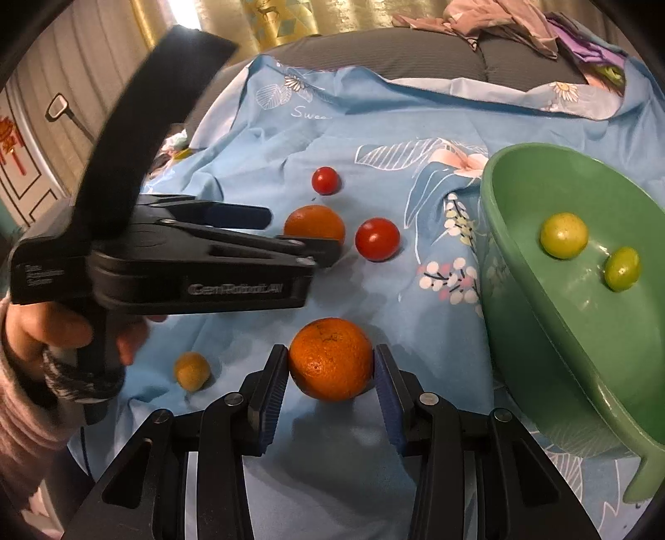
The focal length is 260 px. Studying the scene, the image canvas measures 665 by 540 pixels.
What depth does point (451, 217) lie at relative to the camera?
0.147 meters

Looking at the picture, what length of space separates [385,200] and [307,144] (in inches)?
6.94

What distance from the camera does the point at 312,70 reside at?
0.360 meters

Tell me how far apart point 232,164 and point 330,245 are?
0.315 metres

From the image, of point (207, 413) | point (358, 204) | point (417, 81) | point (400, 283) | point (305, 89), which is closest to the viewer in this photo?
point (207, 413)

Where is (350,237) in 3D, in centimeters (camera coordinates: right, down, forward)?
(1.6, -3.9, 20.6)

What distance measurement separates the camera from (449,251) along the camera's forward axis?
13.5 centimetres

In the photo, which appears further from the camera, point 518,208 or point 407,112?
point 407,112

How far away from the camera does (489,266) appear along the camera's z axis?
108mm

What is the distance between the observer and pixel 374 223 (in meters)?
0.172

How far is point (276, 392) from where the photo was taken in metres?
0.090

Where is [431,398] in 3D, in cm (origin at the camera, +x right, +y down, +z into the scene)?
(3.3, 3.8, 7.5)

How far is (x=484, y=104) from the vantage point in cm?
33.1

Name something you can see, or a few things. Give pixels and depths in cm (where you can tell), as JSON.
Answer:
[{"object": "small yellowish fruit", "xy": [190, 371], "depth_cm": 14.0}, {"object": "grey cushioned seat", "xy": [395, 52]}, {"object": "green bowl", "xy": [520, 332], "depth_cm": 7.1}]

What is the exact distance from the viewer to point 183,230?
8.7 cm

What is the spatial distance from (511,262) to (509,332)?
0.107 ft

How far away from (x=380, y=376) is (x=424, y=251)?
10.4 centimetres

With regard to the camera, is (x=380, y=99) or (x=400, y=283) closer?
(x=400, y=283)
